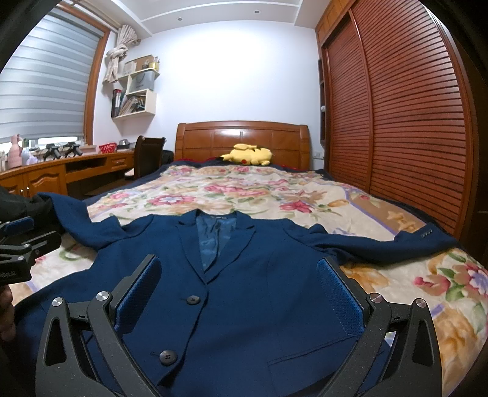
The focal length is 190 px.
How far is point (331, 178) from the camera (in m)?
1.383
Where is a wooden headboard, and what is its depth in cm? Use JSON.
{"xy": [199, 141], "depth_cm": 192.1}
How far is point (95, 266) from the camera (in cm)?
27.0
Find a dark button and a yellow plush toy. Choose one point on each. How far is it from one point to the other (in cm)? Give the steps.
Dark button: at (168, 357), depth ≈ 12.6 cm
Yellow plush toy: at (244, 153), depth ≈ 170.6 cm
Difference across the image ≈ 61.6 cm
Depth difference = 170.6 − 12.6 = 158.0 cm
Distance = √(difference across the image² + depth difference²) = √(61.6² + 158.0²) = 169.6 cm
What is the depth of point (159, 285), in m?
0.251
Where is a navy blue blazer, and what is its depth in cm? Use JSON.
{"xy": [263, 331], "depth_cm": 17.7}
